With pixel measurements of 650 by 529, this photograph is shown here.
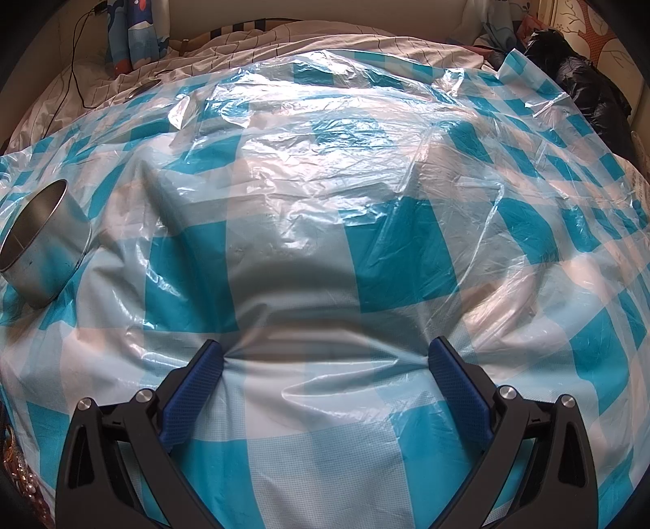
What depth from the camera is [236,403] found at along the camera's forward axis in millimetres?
85

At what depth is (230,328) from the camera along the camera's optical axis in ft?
0.332

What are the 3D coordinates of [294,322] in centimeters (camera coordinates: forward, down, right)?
(9.9, 2.0, -1.3)

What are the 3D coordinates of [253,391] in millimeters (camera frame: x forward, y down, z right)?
(87, 46, -29)

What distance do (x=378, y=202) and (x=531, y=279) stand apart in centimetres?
10.4

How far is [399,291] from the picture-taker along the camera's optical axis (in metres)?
0.104

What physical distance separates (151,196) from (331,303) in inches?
5.22

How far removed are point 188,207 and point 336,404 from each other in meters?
0.117

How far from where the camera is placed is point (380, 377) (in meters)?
0.091

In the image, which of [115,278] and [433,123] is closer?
[115,278]

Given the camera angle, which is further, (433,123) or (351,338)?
(433,123)

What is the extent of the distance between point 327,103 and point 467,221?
0.185 m

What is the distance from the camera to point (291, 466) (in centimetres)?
7.0

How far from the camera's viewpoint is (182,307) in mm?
104

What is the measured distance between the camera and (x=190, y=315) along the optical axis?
103 mm

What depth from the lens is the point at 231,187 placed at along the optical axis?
0.408 feet

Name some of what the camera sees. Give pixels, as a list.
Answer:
- black cable [72, 62]
- black garment [576, 77]
- pale striped blanket [252, 36]
- blue patterned cloth [134, 32]
- round metal tin [44, 240]

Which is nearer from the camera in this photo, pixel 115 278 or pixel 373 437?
pixel 373 437
